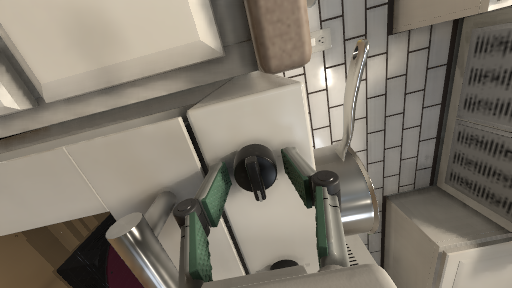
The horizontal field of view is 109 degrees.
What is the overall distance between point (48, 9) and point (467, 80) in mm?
1113

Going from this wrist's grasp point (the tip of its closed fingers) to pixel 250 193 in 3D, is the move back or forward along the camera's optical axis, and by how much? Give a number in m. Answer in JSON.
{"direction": "forward", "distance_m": 0.027}

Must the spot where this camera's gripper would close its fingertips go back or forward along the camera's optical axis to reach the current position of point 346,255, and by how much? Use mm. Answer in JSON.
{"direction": "back", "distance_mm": 82}

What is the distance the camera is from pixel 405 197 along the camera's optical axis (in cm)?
94.7

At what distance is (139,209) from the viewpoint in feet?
0.59

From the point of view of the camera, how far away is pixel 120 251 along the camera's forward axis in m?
0.12

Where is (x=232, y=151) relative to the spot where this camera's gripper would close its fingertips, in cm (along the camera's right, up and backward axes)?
(-2.1, 1.7, -0.9)

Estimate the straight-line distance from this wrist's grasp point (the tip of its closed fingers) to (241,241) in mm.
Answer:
101

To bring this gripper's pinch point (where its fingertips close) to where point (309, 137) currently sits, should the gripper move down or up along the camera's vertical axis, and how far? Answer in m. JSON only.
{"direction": "up", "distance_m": 0.030}

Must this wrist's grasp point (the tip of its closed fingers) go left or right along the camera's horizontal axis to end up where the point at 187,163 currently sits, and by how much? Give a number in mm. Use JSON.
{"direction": "left", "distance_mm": 60}

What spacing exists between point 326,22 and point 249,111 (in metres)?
0.70

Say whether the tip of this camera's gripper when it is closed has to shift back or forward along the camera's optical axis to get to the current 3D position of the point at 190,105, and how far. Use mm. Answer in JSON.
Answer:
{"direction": "forward", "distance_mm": 30}

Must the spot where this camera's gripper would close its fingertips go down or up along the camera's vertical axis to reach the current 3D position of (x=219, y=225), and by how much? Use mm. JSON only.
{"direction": "down", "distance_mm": 60}

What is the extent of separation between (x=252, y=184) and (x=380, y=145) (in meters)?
0.92

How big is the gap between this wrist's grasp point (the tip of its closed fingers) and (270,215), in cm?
6.6

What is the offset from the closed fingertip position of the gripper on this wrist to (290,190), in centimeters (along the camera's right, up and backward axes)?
(3.4, -2.2, -2.7)

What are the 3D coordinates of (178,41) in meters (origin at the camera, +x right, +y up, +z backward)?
(-0.057, 0.075, -0.136)

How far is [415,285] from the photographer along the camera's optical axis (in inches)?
35.91

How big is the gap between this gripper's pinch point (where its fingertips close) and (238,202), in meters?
0.05

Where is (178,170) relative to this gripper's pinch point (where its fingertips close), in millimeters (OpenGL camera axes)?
(-69, 1, -7)
